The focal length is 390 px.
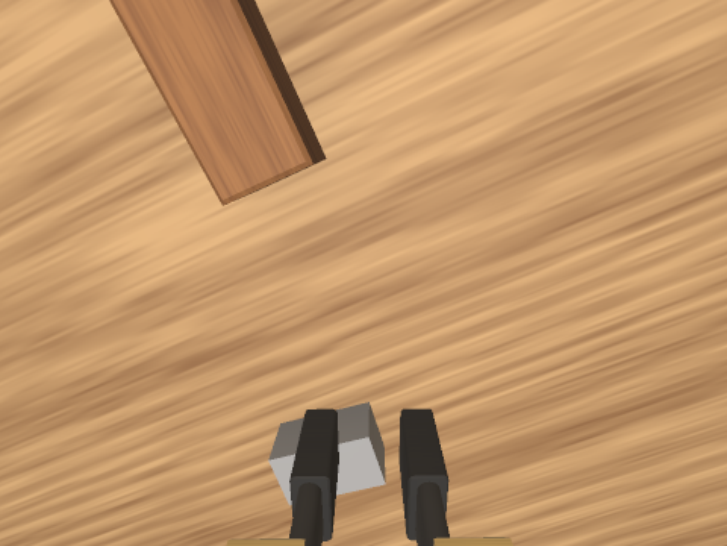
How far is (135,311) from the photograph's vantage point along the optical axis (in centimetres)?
16.4

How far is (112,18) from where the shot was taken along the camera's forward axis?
0.429 ft

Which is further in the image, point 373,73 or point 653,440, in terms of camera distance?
point 653,440

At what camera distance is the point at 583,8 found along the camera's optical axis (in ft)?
0.41

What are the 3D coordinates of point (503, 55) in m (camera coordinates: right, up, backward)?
(0.047, 0.073, -0.131)

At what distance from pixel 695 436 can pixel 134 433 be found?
10.18 inches

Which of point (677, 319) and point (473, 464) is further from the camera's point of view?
point (473, 464)

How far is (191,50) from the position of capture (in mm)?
101

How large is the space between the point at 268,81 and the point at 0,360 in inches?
6.84

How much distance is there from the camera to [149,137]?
14.2 centimetres

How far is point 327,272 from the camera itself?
15.7 centimetres

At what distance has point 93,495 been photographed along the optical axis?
0.645ft

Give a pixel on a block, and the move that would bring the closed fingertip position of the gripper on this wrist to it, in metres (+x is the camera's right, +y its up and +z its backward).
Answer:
(224,90), offset (-0.038, 0.102, 0.028)

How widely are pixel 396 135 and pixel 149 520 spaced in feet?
0.72

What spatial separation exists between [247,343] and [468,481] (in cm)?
12.4

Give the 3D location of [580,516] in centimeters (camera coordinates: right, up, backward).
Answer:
(10.8, -12.1, -19.5)

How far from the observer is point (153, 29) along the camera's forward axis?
0.326ft

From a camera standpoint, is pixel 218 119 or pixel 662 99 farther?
pixel 662 99
